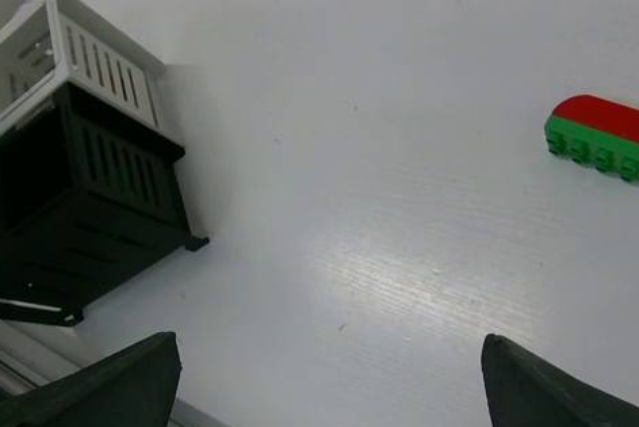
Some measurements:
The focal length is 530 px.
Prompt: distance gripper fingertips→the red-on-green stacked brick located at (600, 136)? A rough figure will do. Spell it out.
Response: Twenty-five centimetres

